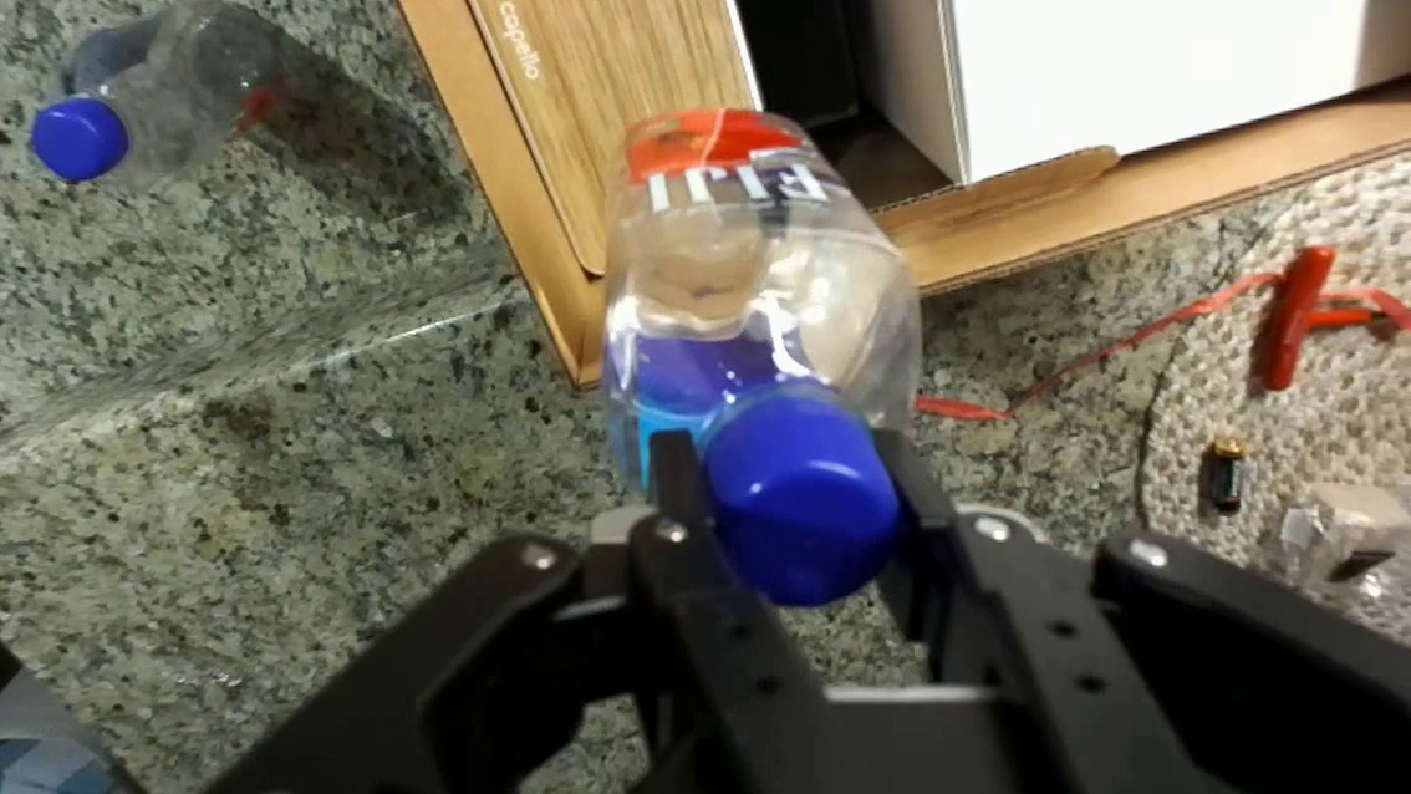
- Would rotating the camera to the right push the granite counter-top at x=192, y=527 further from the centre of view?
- yes
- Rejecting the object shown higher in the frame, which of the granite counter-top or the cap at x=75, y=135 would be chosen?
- the granite counter-top
